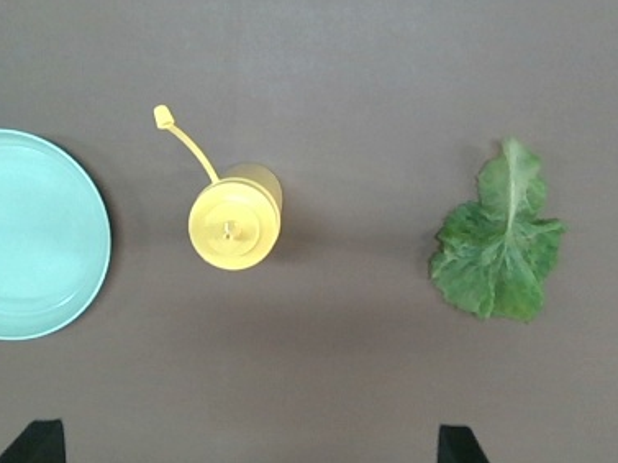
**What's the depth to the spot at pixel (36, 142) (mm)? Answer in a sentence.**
It's 567 millimetres away.

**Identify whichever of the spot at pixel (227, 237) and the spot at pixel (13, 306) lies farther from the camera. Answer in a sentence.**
The spot at pixel (13, 306) is further away.

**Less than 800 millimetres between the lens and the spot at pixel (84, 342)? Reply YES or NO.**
YES

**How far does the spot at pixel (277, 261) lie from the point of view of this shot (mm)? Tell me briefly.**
Looks like 606 millimetres.

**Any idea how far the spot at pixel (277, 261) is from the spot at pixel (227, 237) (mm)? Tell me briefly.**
Looks like 177 millimetres.

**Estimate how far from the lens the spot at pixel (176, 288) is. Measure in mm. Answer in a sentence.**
The spot at pixel (176, 288) sits about 612 millimetres away.

